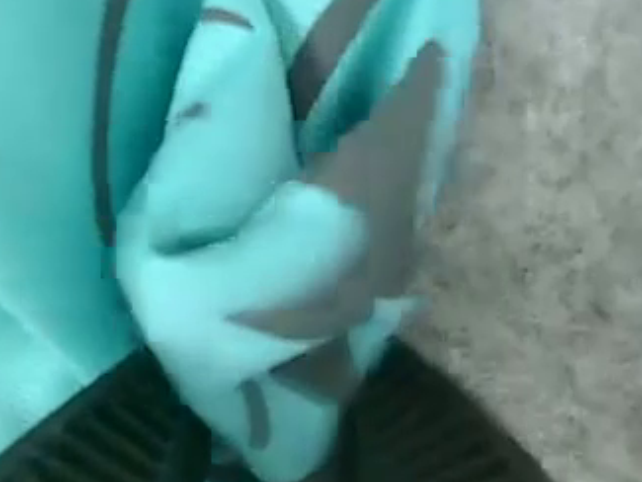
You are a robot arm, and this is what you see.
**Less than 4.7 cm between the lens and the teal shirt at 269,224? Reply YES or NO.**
NO.

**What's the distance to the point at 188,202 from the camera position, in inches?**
Around 3.9 in.

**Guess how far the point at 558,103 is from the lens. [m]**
Approximately 0.102 m.

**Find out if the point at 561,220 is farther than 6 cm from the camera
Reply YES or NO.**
YES.

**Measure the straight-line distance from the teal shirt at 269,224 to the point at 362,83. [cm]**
Roughly 1.9 cm in a straight line.

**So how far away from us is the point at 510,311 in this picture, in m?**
Approximately 0.110 m.

